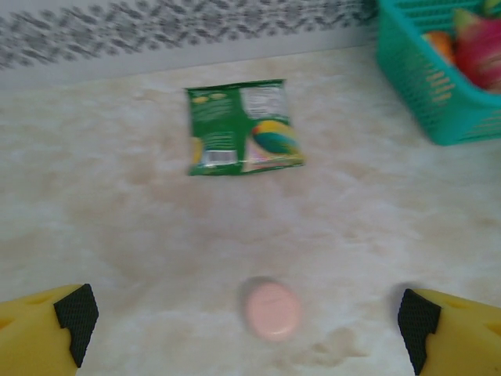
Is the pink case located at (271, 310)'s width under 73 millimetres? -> yes
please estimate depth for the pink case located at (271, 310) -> roughly 263 millimetres
